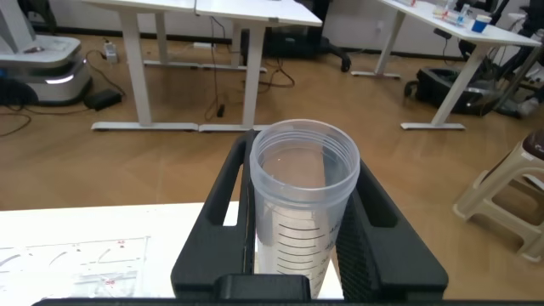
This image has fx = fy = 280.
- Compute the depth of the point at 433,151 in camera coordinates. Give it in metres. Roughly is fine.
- ~1.9 m
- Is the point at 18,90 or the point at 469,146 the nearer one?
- The point at 18,90
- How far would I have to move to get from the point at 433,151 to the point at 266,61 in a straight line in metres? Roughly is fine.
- ~1.7 m
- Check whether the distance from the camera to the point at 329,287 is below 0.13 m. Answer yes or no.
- No
